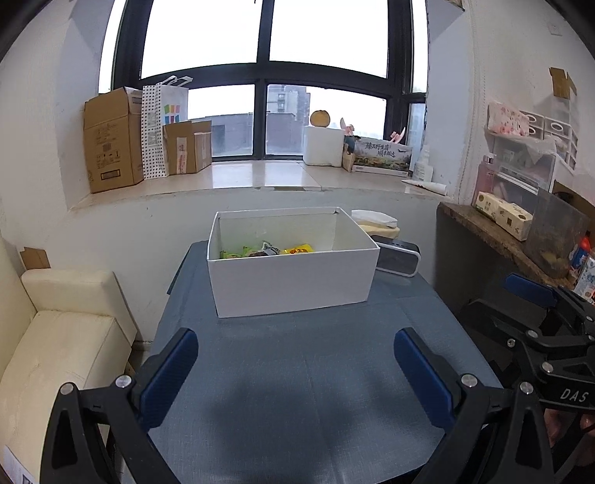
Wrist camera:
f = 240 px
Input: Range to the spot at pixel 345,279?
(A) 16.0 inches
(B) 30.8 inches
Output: (A) 16.0 inches
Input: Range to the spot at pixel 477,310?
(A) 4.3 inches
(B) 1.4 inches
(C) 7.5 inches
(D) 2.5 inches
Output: (A) 4.3 inches
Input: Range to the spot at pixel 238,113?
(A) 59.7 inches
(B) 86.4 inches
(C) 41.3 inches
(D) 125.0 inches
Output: (C) 41.3 inches
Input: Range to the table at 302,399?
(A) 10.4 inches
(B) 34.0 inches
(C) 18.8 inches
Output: (A) 10.4 inches
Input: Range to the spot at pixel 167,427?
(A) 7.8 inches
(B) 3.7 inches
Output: (A) 7.8 inches
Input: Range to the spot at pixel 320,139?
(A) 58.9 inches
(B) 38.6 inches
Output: (B) 38.6 inches
